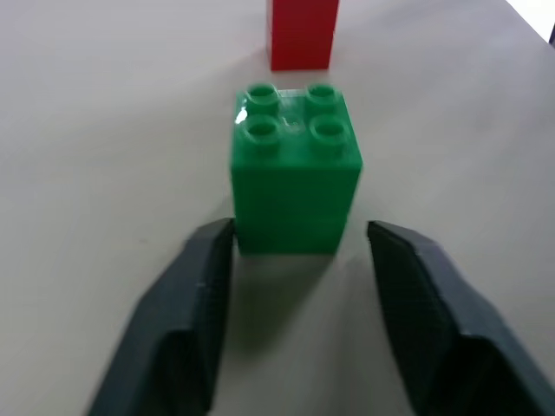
<question>Distance of the surface at (359,318) from the lens? Measure in centimeters.</question>
<answer>9.2 cm.</answer>
<question>From where this photo was taken, how far away is the cube at (295,174)? Measure in centimeters.</question>
<answer>8.2 cm.</answer>
<question>Estimate how far from the lens the surface at (349,302) is. Measure in centimeters.</question>
<answer>9.5 cm.</answer>
<question>Let me know the depth of the surface at (296,152). Measure in centimeters.</question>
<answer>8.4 cm.</answer>
<question>Straight-line distance, the cube at (295,174) to the surface at (359,318)? Measure in centimeters.</question>
<answer>4.3 cm.</answer>
<question>Could you estimate how far the surface at (304,148) is from the camera? Measure in centimeters.</question>
<answer>8.5 cm.</answer>
<question>How far away does the surface at (266,363) sit from the point where this was shot? Measure in centimeters.</question>
<answer>8.5 cm.</answer>
